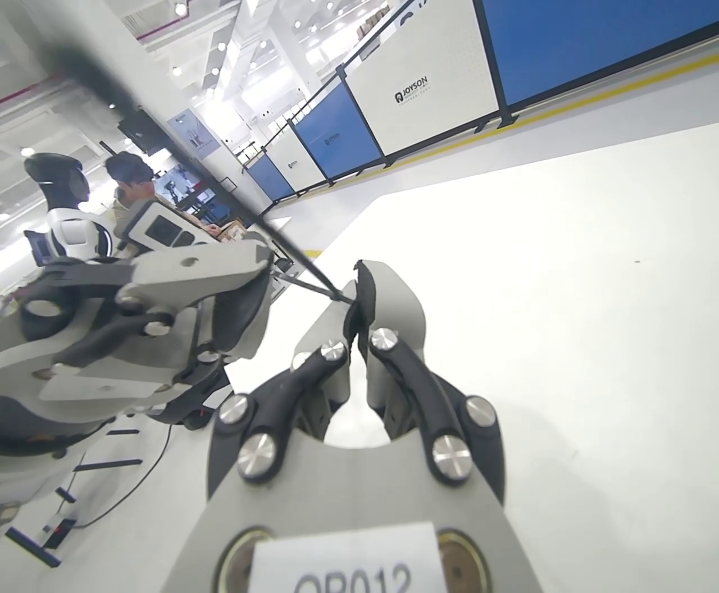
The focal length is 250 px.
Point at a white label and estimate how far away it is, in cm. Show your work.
Position in the image: (397, 559)
Edges: (253, 557), (439, 557)
Apparent span = 439 − 253 = 186 px
Physical span ≈ 3.3 cm
Depth = focal length × physical span / apparent span = 250 × 3.3 / 186 = 4.4 cm
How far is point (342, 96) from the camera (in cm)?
227.5
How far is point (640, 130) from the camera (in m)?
1.17
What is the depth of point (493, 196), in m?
0.42
